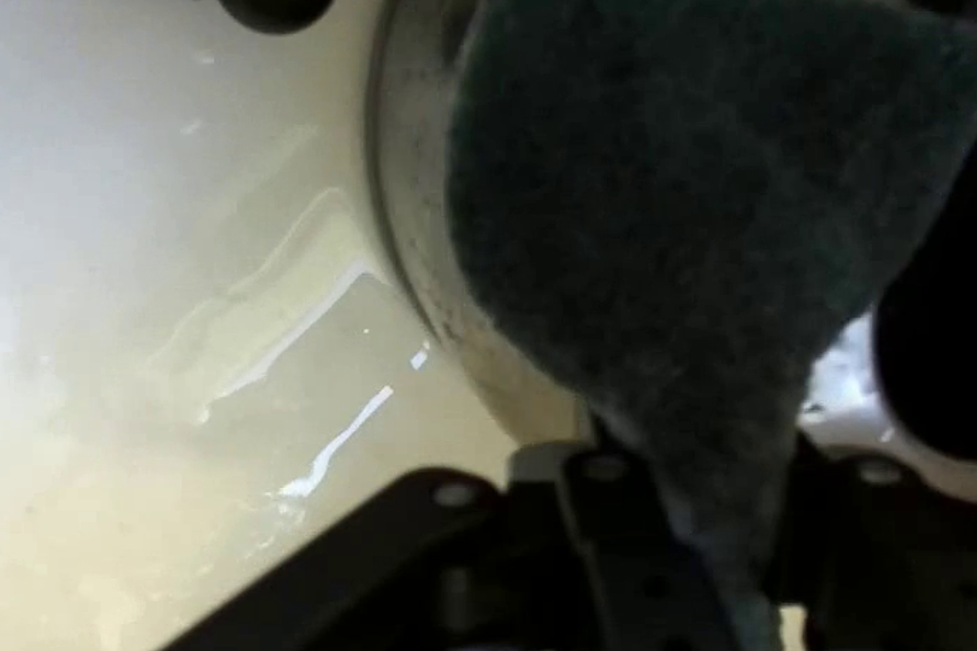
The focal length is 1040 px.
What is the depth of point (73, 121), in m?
0.237
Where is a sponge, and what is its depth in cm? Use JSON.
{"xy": [719, 117], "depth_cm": 12.6}
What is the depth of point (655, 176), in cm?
12.7
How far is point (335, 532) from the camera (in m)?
0.113
